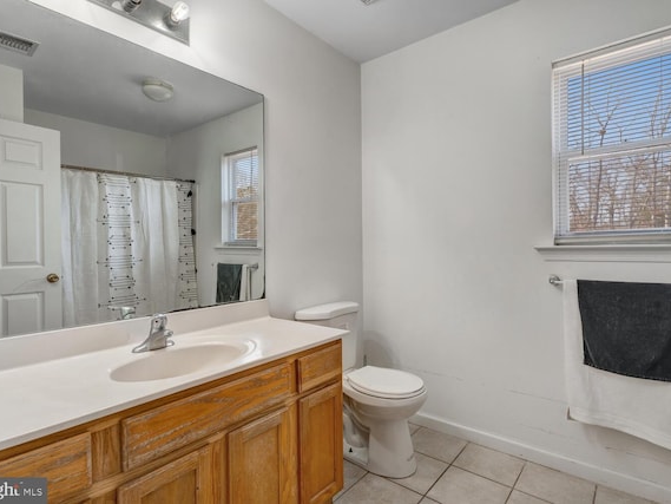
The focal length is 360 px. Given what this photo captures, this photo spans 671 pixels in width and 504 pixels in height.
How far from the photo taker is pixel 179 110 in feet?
5.47

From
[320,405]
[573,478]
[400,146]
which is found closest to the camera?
[320,405]

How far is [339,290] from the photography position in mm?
2486

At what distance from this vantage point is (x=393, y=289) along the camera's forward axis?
2.57m

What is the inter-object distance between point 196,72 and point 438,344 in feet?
6.80

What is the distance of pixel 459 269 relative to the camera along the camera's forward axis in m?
2.25

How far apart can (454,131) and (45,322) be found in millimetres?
2248

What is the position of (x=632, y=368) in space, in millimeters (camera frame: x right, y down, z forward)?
(1378, 540, 1639)

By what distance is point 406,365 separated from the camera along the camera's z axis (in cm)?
252

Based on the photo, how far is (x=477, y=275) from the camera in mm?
2183

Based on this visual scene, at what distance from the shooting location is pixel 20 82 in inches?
49.3

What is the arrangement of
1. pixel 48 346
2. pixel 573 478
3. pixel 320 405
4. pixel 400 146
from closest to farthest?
pixel 48 346
pixel 320 405
pixel 573 478
pixel 400 146

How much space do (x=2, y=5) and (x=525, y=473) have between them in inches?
117

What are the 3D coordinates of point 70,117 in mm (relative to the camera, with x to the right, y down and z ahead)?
(-979, -497, 1352)

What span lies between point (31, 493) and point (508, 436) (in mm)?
2188

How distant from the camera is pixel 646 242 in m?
1.67

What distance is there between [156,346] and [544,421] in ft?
6.59

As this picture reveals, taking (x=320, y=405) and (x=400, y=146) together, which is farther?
(x=400, y=146)

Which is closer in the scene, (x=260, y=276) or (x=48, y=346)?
(x=48, y=346)

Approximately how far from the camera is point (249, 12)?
193cm

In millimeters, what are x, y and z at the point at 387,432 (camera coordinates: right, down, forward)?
(276, 955, 1902)

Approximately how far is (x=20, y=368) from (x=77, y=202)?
588 mm

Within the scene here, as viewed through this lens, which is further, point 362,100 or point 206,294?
point 362,100
